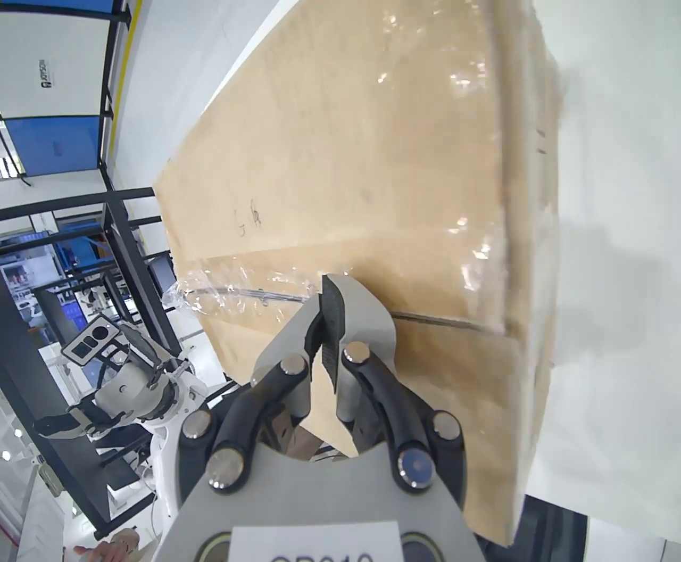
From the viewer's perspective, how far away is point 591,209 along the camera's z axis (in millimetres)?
166

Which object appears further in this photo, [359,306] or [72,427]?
[72,427]

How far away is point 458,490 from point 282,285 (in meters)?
0.12

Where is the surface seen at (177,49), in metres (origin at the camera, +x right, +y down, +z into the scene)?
(-0.999, -1.492, 1.495)

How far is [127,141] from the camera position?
2.62 metres

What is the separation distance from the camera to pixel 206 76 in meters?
1.40

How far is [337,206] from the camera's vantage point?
4.00 inches

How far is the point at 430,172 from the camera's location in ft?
0.25

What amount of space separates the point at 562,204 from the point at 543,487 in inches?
11.20

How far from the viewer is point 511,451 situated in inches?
4.01

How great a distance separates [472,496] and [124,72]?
3510 millimetres

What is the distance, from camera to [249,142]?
4.84 inches

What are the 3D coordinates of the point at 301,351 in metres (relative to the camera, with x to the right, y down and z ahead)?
(-0.011, 0.024, 0.089)

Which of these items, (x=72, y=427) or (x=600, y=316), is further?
(x=72, y=427)

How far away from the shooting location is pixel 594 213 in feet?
0.55

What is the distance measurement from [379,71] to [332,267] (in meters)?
0.07

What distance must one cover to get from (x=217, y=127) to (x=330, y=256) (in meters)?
0.12

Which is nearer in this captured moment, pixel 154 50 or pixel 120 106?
pixel 154 50

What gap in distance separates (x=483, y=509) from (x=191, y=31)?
219.3 cm

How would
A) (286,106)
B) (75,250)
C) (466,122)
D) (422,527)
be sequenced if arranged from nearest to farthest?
1. (422,527)
2. (466,122)
3. (286,106)
4. (75,250)

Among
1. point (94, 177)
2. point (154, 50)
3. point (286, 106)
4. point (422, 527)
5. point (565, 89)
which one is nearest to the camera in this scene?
point (422, 527)

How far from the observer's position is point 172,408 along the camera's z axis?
363 millimetres

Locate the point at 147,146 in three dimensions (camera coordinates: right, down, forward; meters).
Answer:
(-1.733, -1.271, 2.278)
